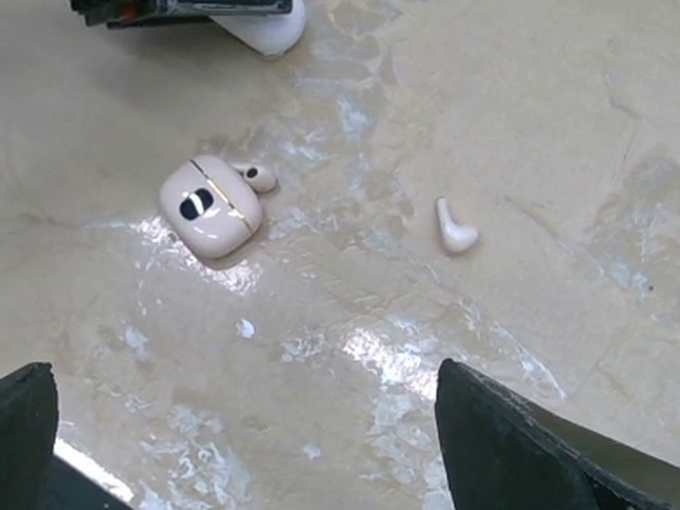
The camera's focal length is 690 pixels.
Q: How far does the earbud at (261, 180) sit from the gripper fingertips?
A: 22.9 centimetres
